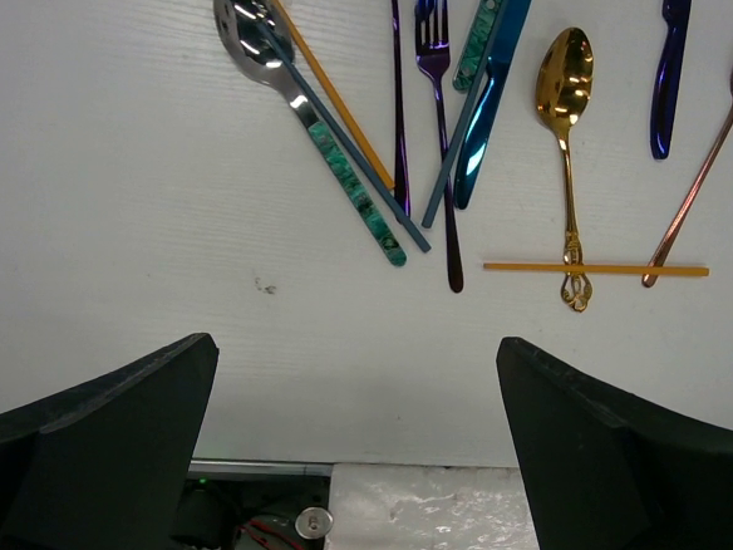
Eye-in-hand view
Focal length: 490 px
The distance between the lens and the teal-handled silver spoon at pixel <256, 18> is 11.8 inches.
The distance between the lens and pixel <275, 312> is 14.1 inches.
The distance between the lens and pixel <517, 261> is 14.6 inches.
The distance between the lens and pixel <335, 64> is 13.1 inches.
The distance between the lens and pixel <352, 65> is 13.2 inches.
